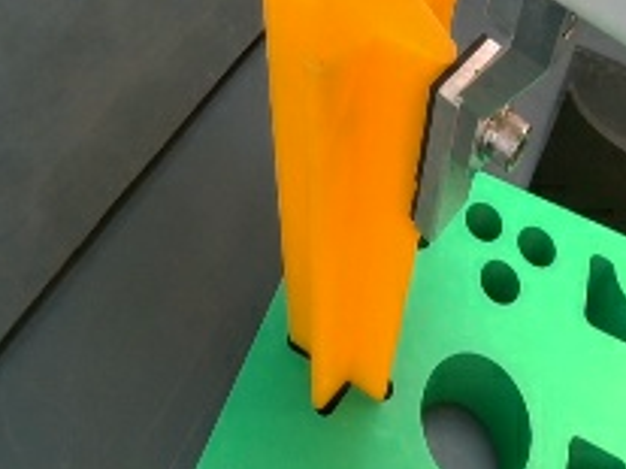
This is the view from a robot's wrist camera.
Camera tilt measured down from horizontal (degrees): 53 deg
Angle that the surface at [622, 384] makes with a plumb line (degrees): 89 deg
